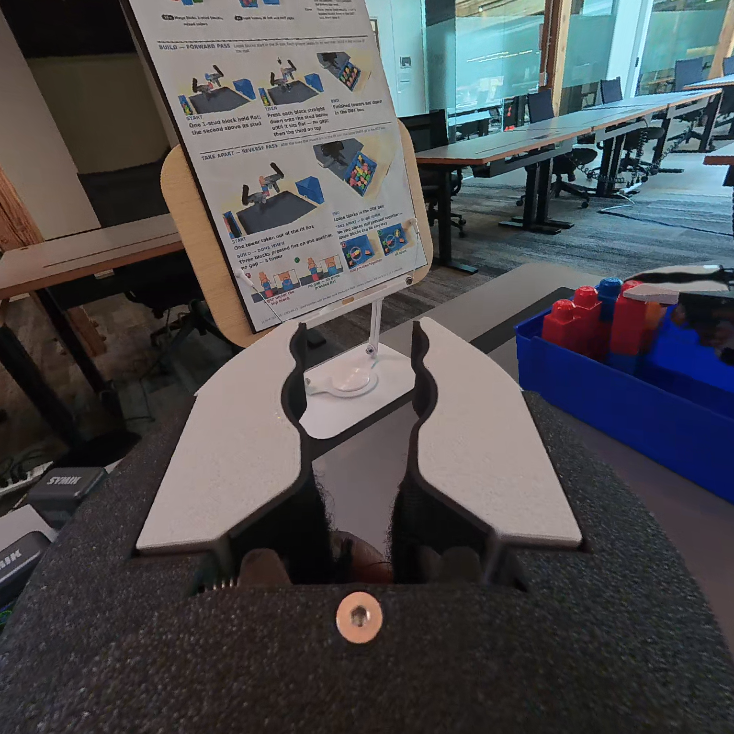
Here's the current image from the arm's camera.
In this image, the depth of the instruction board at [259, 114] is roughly 0.42m.
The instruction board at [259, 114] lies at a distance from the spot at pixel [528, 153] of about 2.74m.
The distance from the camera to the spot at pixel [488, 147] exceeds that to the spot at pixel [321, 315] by 2.08m.
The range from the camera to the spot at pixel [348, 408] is 0.58m.
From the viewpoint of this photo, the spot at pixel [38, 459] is 1.64m away.
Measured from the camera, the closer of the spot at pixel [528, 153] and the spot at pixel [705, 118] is the spot at pixel [528, 153].
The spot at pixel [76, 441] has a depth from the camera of 1.37m.
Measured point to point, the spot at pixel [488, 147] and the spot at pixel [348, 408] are 2.66m apart.
